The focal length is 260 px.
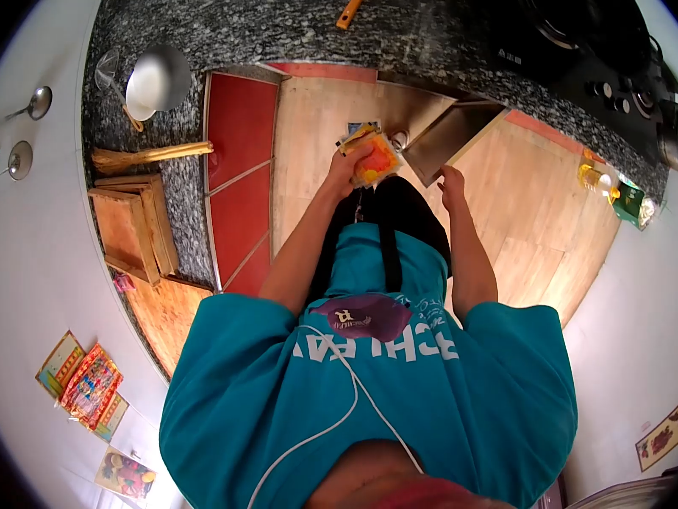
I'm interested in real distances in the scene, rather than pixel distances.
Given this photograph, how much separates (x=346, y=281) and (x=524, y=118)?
126.9cm

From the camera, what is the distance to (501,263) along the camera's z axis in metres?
1.380

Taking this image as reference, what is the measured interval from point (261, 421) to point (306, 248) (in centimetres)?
29.0

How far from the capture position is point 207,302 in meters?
0.346

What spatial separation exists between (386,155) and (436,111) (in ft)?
2.682

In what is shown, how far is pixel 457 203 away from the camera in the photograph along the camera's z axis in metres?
0.516

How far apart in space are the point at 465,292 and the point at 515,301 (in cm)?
150.4

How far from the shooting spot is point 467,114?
3.014 ft

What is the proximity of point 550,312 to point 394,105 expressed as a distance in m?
1.121

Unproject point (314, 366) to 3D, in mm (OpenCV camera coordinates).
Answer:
(-26, 117, 253)

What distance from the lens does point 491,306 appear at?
1.065 feet

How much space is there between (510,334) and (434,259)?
0.880 ft

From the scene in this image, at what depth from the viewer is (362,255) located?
470 mm

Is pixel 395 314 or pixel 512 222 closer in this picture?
pixel 395 314

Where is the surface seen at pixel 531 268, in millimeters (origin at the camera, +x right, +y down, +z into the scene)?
(1246, 96, 1349)

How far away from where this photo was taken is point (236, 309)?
0.332m

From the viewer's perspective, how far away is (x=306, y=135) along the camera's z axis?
1.169m

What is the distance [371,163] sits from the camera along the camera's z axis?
0.489 m

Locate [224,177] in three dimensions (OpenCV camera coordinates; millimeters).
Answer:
(-653, -432, 1326)
